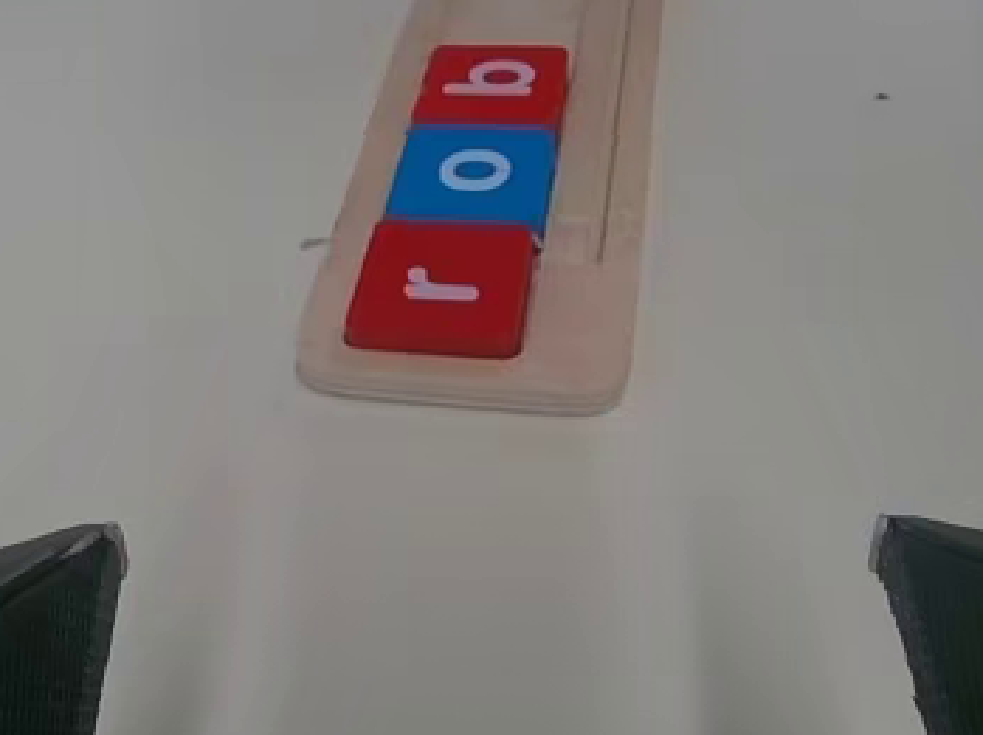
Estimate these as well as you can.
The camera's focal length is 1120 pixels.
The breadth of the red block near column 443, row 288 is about 30 mm.
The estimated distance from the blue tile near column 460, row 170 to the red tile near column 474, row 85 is 29 mm.
